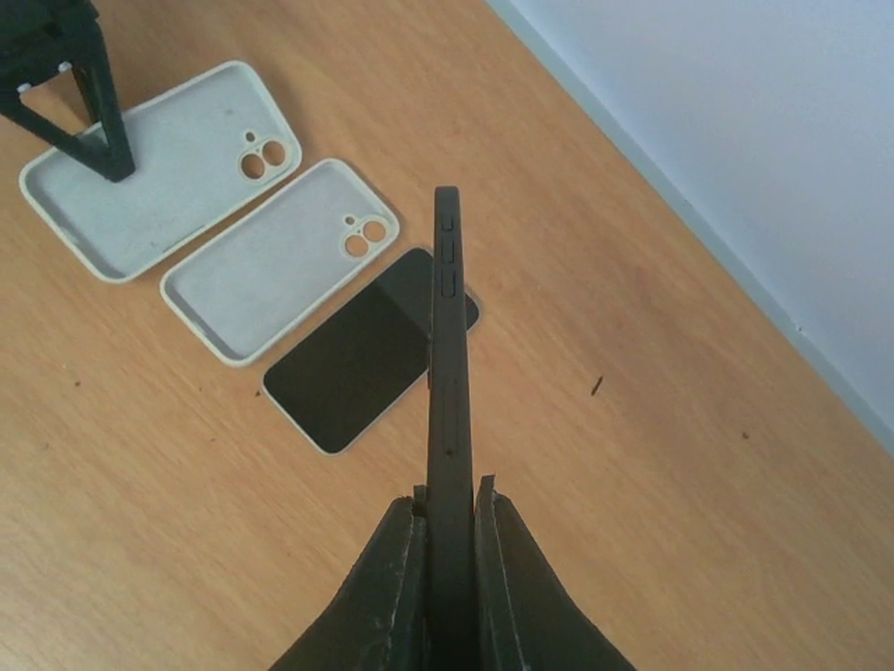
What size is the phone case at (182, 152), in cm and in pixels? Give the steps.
Physical size ≈ 16.3 cm
Endpoints: (59, 235), (269, 95)
Size in pixels = √((269 − 59)² + (235 − 95)²) = 252 px
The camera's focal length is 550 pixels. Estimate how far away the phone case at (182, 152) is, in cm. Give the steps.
Depth = focal length × physical size ÷ size in pixels = 550 × 16.3 ÷ 252 = 35.6 cm
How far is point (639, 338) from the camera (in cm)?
43.6
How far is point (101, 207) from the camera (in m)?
0.330
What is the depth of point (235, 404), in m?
0.338
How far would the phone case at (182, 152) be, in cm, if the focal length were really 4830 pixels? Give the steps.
Depth = focal length × physical size ÷ size in pixels = 4830 × 16.3 ÷ 252 = 312.4 cm
